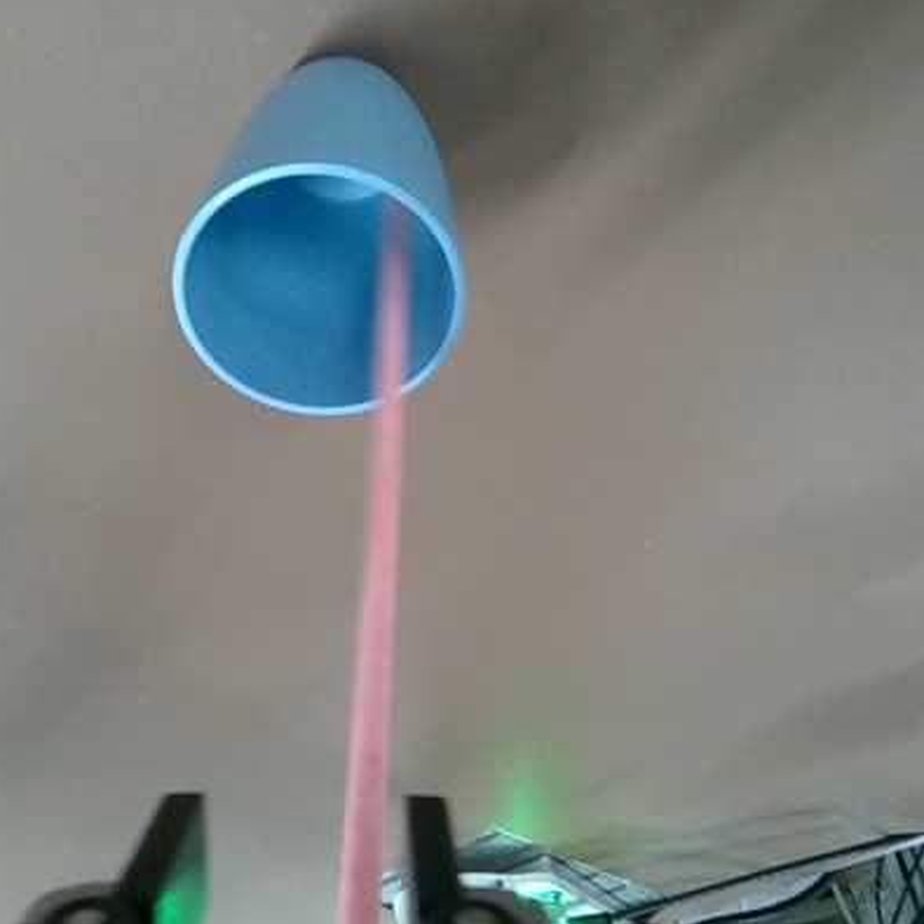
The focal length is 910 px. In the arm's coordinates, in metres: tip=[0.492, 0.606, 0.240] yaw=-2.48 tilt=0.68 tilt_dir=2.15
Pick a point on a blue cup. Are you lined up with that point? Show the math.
Blue cup: at (277, 256)
Going straight down, the gripper lands at: (368, 263)
Offset right in the picture ≈ -0.030 m
Offset up in the picture ≈ 0.006 m
Picture right, in the arm's axes = (cos(yaw), sin(yaw)) = (cos(-2.48), sin(-2.48)) = (-0.789, -0.614)
Picture up, in the arm's axes = (-sin(yaw), cos(yaw)) = (0.614, -0.789)
Move = offset right · picture right + offset up · picture up = -0.030 · (-0.789, -0.614) + 0.006 · (0.614, -0.789) = (0.027, 0.014) m
New position = tip + move = (0.492, 0.606) + (0.027, 0.014) = (0.519, 0.620) m
Distance to move = √(0.027² + 0.014²) = 0.030 m
Lined up (within 0.02 m)? 0.030 ≥ 0.02, so no
